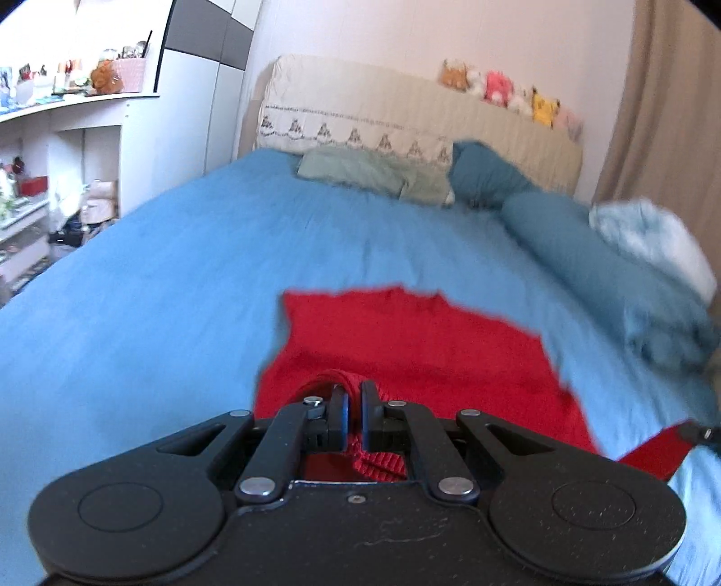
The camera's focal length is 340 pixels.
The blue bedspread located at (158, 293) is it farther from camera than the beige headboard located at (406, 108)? No.
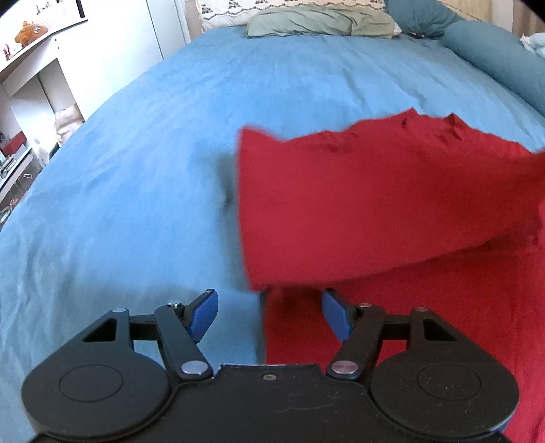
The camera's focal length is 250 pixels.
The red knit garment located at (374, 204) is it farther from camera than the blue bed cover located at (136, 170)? No.
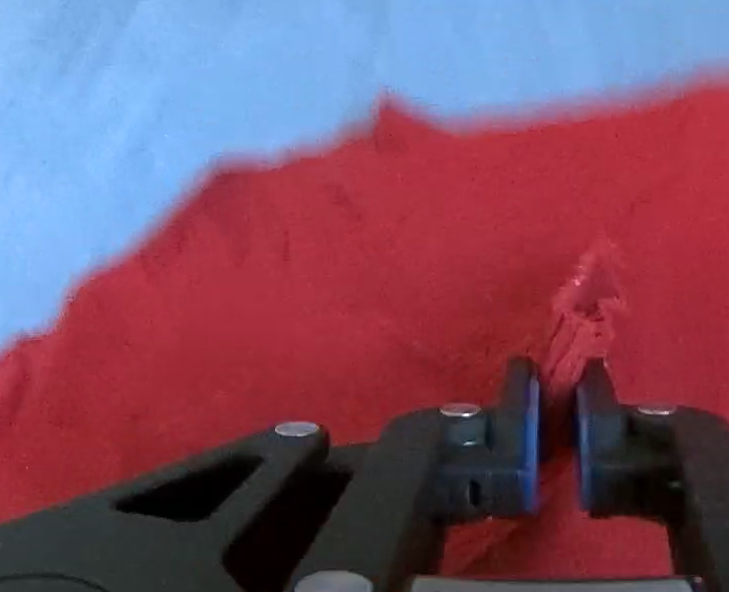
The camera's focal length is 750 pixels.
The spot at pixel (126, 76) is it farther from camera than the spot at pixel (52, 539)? Yes.
